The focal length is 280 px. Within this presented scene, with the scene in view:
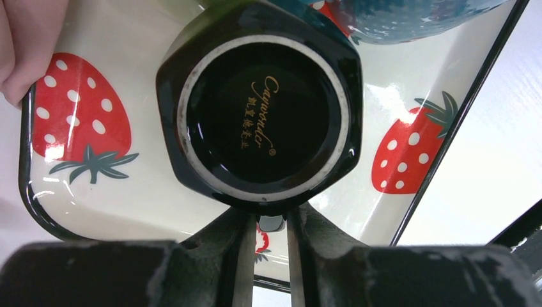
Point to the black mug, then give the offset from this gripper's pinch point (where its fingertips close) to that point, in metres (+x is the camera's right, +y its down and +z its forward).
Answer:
[268, 115], offset (0.000, -0.030, -0.065)

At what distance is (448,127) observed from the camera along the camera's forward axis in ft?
0.610

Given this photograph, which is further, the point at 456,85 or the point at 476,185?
the point at 476,185

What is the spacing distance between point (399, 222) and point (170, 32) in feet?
0.677

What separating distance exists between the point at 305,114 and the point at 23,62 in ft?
0.482

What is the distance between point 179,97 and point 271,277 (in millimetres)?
185

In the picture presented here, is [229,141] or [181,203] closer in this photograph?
[229,141]

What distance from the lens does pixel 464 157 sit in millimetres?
208

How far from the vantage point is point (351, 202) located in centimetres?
21.1

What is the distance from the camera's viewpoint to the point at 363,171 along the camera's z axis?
0.204 metres

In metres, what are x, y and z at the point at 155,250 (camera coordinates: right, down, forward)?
(-0.015, 0.012, 0.034)

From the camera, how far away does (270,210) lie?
0.300 ft

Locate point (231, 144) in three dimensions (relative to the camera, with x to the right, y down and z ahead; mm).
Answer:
(-14, -3, 87)

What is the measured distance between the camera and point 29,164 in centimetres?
17.7

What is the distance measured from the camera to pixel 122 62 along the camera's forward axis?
0.171m

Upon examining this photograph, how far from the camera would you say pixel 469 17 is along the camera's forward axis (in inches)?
4.59

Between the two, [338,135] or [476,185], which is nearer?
[338,135]

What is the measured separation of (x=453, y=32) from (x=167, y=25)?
0.591ft
